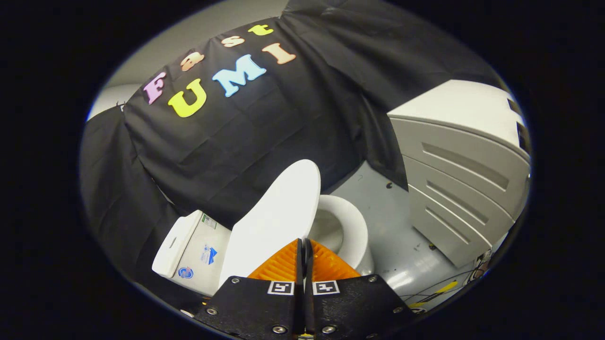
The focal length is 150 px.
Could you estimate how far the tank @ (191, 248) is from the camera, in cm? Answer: Somewhere near 30.2cm.
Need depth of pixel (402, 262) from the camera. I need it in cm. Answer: I'd estimate 46.8cm.
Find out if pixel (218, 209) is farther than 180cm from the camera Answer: No.
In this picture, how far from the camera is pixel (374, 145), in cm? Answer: Somewhere near 107.4cm.
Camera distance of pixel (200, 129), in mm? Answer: It's 879mm away.
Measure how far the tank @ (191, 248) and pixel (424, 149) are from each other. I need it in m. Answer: That's roughly 0.646m.
